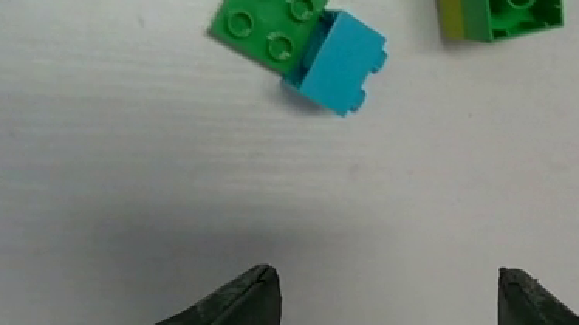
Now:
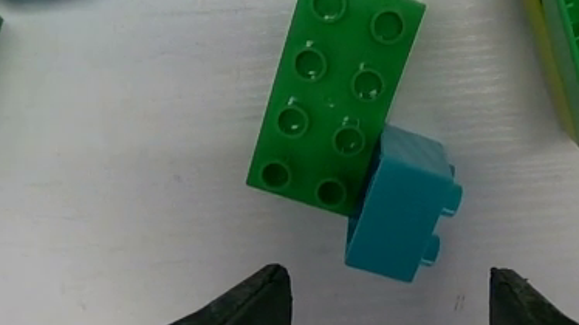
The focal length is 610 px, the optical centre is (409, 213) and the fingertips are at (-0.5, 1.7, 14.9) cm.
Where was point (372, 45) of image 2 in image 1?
out of view
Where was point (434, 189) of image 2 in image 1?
[370, 45]
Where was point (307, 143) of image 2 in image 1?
[270, 2]
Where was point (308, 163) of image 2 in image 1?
[268, 19]
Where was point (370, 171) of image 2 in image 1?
[316, 33]
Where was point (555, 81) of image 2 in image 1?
out of view
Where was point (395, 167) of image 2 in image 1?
[348, 20]
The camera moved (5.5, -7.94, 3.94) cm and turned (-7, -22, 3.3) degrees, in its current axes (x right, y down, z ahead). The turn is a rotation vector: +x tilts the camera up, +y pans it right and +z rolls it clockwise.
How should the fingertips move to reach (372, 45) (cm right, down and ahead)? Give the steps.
Same point in image 1: out of view, so can't triangulate
Depth by eye: about 15.8 cm
Right of the camera = (x - centre x) * depth / focal length = (372 - 409) * 15.8 / 610 = -1.0 cm
Down from the camera = (y - centre y) * depth / focal length = (45 - 213) * 15.8 / 610 = -4.4 cm
From the fingertips = (right, down, depth) - fingertips = (-1.0, -4.4, 15.8) - (-0.5, 1.7, 14.9) = (-0.5, -6.1, 0.9) cm
If I closed now, would that point be between the fingertips? no
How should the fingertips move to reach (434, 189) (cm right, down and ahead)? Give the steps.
Same point in image 1: (370, 45)
Lens distortion: small
With the camera's turn undone = (370, 45) rotated by (7, 22, -3.3) degrees = (602, -54)
Disparity in y = -54 - 189 = -243 px
Pixels from centre = -54 - 213 = -267 px
Depth = (focal length * move down - pixels from centre * move ahead) / disparity = (610 * (-7.94) - (-267) * 3.94) / (-243) = (-4843.4 - (-1051.98)) / (-243) = -3791.42 / (-243) = 15.6 cm
Right of the camera = (x - centre x) * depth / focal length = (434 - 409) * 15.6 / 610 = 0.6 cm
Down from the camera = (y - centre y) * depth / focal length = (189 - 213) * 15.6 / 610 = -0.6 cm
From the fingertips = (right, down, depth) - fingertips = (0.6, -0.6, 15.6) - (-0.5, 1.7, 14.9) = (1.1, -2.3, 0.7) cm
If I closed now, would that point be between the fingertips? no
